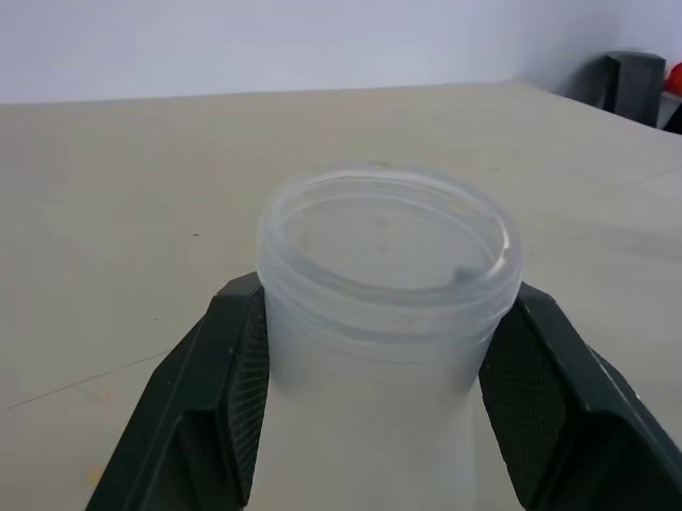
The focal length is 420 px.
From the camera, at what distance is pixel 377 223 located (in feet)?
0.306

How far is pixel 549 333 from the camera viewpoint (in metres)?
0.067

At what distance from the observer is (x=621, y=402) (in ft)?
0.197

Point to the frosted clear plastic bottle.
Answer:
(385, 318)

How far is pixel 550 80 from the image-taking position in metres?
0.882

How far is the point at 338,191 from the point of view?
9.6 centimetres

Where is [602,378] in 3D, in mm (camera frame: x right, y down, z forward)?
(39, 18, 61)

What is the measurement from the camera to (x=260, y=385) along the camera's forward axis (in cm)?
7.4

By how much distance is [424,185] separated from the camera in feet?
0.310

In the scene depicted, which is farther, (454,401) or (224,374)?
(454,401)

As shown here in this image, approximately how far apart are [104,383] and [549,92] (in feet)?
3.227

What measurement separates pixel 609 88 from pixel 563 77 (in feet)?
0.338

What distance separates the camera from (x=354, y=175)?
98mm

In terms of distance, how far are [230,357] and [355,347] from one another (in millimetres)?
20

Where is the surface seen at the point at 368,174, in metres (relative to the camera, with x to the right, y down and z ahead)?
(0.006, -0.019, 0.098)

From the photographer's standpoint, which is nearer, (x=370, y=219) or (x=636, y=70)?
(x=370, y=219)

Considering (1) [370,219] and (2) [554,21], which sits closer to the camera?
(1) [370,219]
